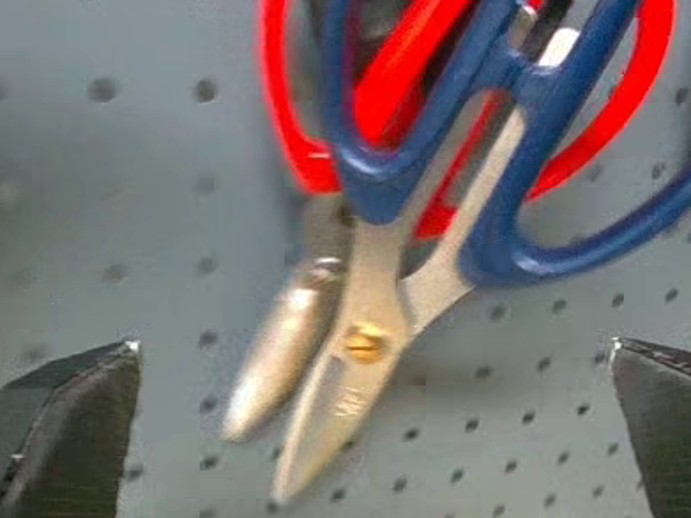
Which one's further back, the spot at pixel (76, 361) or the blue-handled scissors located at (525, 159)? My answer is the blue-handled scissors located at (525, 159).
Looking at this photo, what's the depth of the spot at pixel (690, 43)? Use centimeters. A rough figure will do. Approximately 20 cm.
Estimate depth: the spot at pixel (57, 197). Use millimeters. Around 168 mm.
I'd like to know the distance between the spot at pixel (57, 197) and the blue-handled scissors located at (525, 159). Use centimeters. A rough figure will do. It's about 11 cm.
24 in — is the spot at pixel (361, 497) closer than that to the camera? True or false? true
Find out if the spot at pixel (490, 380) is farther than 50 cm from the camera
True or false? false
